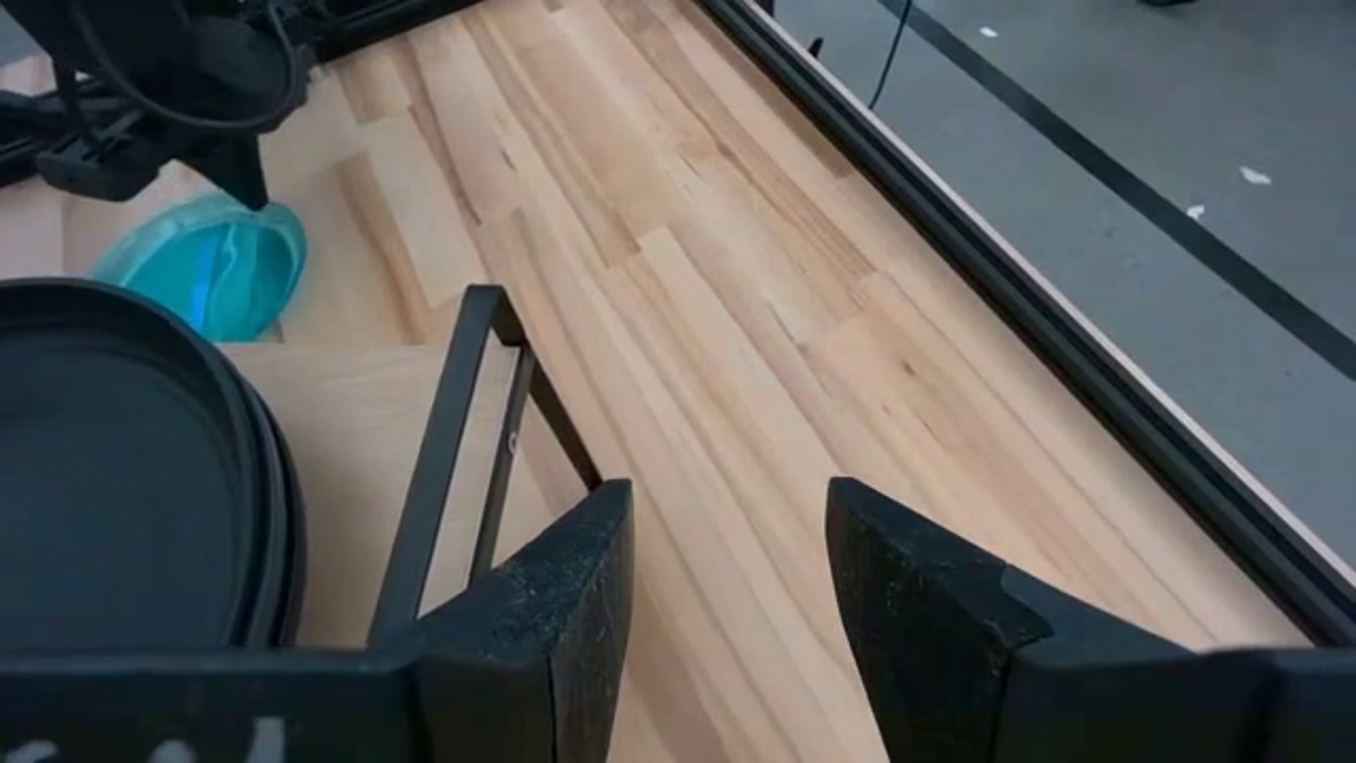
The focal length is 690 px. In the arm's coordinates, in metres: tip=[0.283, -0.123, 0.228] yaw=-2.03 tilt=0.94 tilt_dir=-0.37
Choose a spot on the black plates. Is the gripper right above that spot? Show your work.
Black plates: at (128, 488)
Spot straight below the gripper: (757, 713)
Offset right in the picture ≈ -0.184 m
Offset up in the picture ≈ 0.041 m
Picture right, in the arm's axes = (cos(yaw), sin(yaw)) = (cos(-2.03), sin(-2.03)) = (-0.443, -0.896)
Picture up, in the arm's axes = (-sin(yaw), cos(yaw)) = (0.896, -0.443)
Move = offset right × picture right + offset up × picture up = -0.184 × (-0.443, -0.896) + 0.041 × (0.896, -0.443) = (0.118, 0.147) m
Goal = tip + move = (0.283, -0.123) + (0.118, 0.147) = (0.401, 0.024) m
Length of the move = √(0.118² + 0.147²) = 0.189 m
Lined up (within 0.02 m)? 0.189 ≥ 0.02, so no
